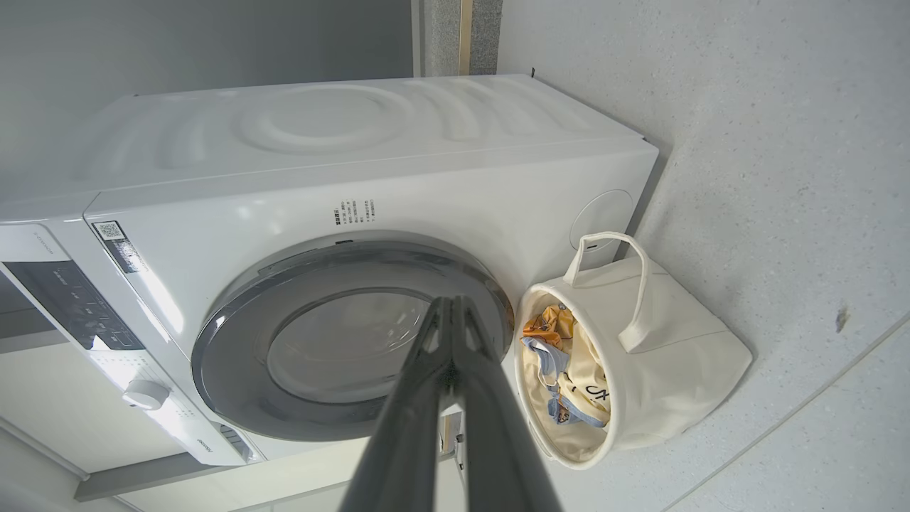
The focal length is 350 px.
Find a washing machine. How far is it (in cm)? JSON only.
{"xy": [242, 232], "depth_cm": 39.9}
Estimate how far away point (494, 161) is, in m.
0.45
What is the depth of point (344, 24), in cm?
92.7
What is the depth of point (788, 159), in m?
0.37
